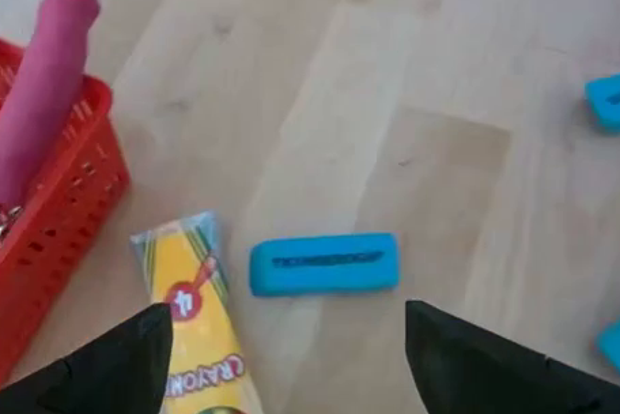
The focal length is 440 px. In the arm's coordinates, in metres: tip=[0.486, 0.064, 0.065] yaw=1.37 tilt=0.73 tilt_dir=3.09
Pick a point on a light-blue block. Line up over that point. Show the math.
Light-blue block: pixel (322, 263)
Going straight down, the gripper lands at: (293, 351)
Error right in the image ≈ 0.012 m
Error up in the image ≈ 0.030 m
Image right, in the arm's axes = (cos(yaw), sin(yaw)) = (cos(1.37), sin(1.37)) = (0.199, 0.980)
Image up, in the arm's axes = (-sin(yaw), cos(yaw)) = (-0.980, 0.199)
Move = error right × image right + error up × image up = 0.012 × (0.199, 0.980) + 0.030 × (-0.980, 0.199) = (-0.027, 0.018) m
Target = tip + move = (0.486, 0.064) + (-0.027, 0.018) = (0.459, 0.082) m
Length of the move = √((-0.027)² + 0.018²) = 0.032 m
Lined up already (within 0.02 m)? 0.032 ≥ 0.02, so no
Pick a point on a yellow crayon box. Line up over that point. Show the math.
Yellow crayon box: pixel (203, 347)
Going straight down, the gripper lands at: (293, 351)
Error right in the image ≈ -0.030 m
Error up in the image ≈ -0.001 m
Image right, in the arm's axes = (cos(yaw), sin(yaw)) = (cos(1.37), sin(1.37)) = (0.199, 0.980)
Image up, in the arm's axes = (-sin(yaw), cos(yaw)) = (-0.980, 0.199)
Move = error right × image right + error up × image up = -0.030 × (0.199, 0.980) + (-0.001) × (-0.980, 0.199) = (-0.005, -0.030) m
Target = tip + move = (0.486, 0.064) + (-0.005, -0.030) = (0.481, 0.034) m
Length of the move = √((-0.005)² + (-0.030)²) = 0.030 m
Lined up already (within 0.02 m)? 0.030 ≥ 0.02, so no
